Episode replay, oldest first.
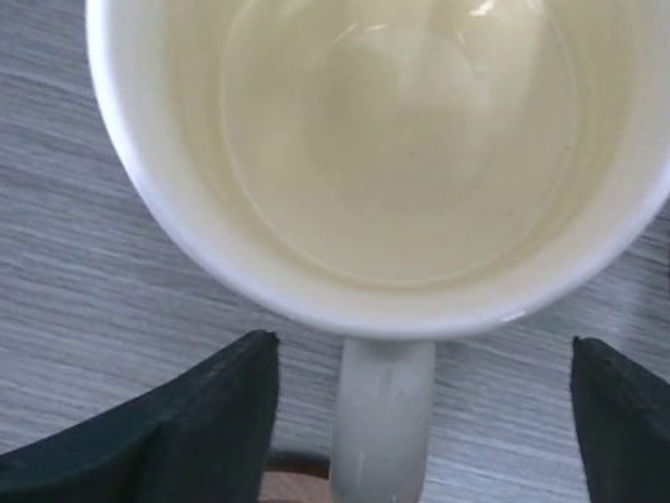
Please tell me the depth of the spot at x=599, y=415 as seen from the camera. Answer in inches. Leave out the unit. 4.6
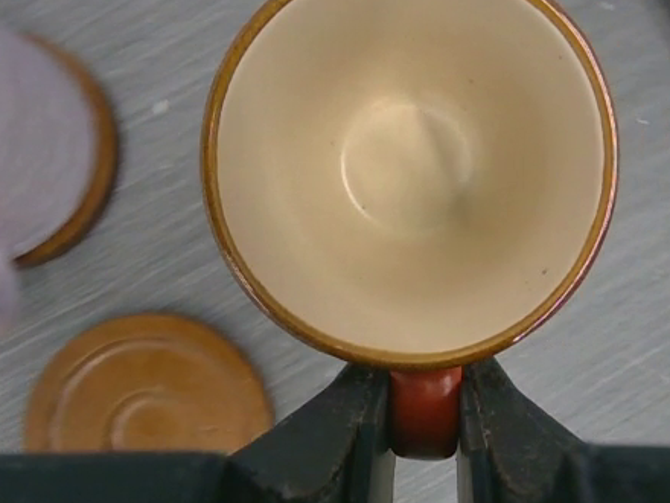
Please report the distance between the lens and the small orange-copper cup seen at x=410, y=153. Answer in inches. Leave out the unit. 4.2
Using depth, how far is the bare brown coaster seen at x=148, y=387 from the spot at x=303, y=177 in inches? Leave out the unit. 8.8
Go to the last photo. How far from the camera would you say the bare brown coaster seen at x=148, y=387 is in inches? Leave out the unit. 11.9
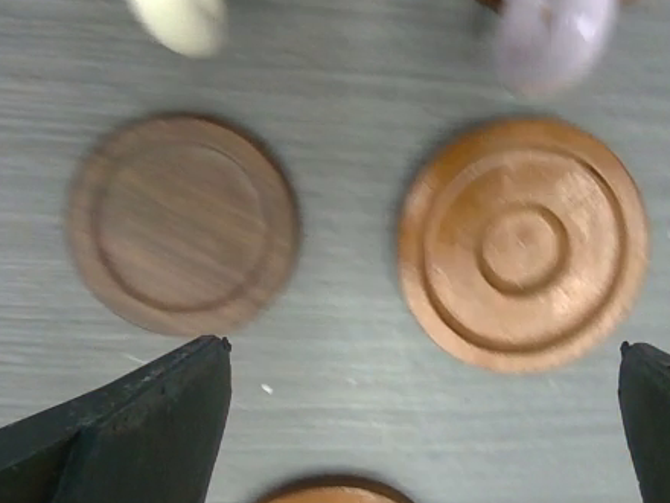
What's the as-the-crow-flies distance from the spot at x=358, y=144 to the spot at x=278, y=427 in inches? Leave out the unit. 5.1
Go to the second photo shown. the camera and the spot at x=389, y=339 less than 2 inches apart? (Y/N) N
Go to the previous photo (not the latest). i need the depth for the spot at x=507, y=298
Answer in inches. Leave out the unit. 4.0
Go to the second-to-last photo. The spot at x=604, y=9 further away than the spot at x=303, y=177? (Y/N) Y
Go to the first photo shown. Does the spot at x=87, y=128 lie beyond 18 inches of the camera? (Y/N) N
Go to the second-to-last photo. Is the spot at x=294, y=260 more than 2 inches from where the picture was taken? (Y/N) Y
